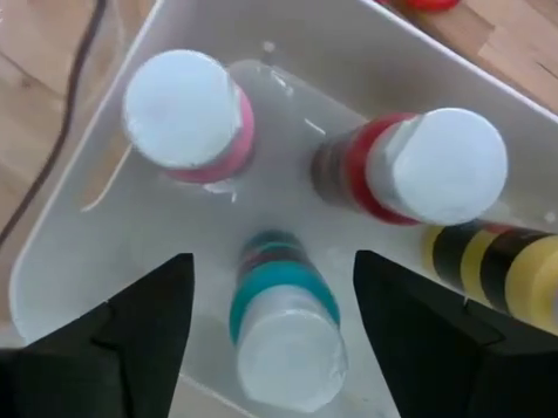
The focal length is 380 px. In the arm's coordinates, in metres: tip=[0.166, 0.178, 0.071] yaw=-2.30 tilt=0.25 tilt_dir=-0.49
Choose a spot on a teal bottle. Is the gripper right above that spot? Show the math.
Teal bottle: pixel (286, 319)
Where the gripper would land: (282, 275)
Offset right in the image ≈ 0.001 m
Offset up in the image ≈ -0.006 m
Image right, in the arm's axes = (cos(yaw), sin(yaw)) = (cos(-2.30), sin(-2.30)) = (-0.666, -0.746)
Image up, in the arm's axes = (-sin(yaw), cos(yaw)) = (0.746, -0.666)
Move = offset right · image right + offset up · image up = 0.001 · (-0.666, -0.746) + (-0.006) · (0.746, -0.666) = (-0.005, 0.003) m
Target = tip + move = (0.166, 0.178) + (-0.005, 0.003) = (0.161, 0.181) m
Length of the move = √((-0.005)² + 0.003²) = 0.006 m
Lined up (within 0.02 m)? 0.006 < 0.02, so yes
